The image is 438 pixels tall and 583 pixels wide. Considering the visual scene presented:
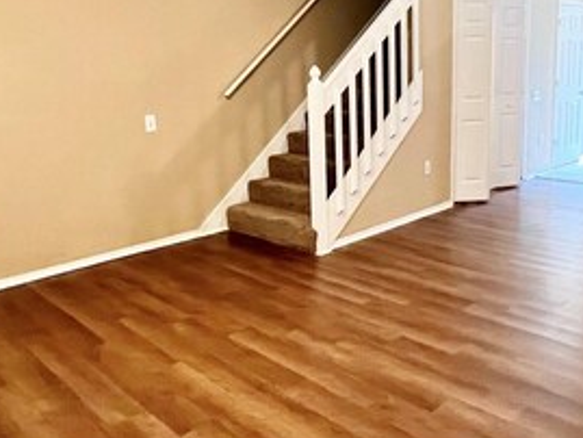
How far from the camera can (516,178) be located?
5664 mm

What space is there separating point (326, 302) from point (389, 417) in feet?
3.40

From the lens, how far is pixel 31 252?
3.58m

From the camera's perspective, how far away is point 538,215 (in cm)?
456

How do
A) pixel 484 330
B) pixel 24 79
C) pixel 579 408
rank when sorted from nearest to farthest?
1. pixel 579 408
2. pixel 484 330
3. pixel 24 79

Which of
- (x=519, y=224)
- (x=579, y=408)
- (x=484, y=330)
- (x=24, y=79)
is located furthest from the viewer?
(x=519, y=224)

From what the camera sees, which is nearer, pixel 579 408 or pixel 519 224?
pixel 579 408

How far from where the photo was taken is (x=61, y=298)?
331cm

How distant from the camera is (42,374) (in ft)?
8.30

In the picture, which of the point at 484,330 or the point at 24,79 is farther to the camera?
the point at 24,79

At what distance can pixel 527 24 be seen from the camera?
17.4ft

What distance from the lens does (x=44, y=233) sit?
142 inches

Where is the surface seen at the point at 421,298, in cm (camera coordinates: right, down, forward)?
(73, 41, 307)

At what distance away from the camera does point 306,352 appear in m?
2.59

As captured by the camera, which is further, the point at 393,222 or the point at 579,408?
the point at 393,222

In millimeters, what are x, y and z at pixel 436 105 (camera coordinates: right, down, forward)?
(1267, -1002, 4568)

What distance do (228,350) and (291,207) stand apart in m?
1.71

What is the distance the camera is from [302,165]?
4.27 m

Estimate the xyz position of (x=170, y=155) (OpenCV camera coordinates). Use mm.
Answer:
(-882, -503, 4085)

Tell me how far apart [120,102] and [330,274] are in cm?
184

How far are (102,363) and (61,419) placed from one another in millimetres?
396

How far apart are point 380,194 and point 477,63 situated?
1.65m

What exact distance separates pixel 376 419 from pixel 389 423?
52 mm
